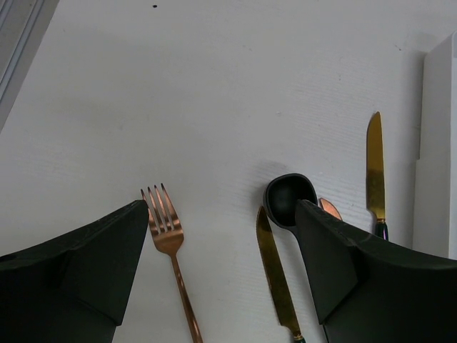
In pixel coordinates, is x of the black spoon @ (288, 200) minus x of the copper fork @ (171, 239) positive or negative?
positive
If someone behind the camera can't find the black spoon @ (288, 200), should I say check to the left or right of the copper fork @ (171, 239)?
right
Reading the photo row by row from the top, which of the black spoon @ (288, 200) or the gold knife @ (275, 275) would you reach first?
the black spoon
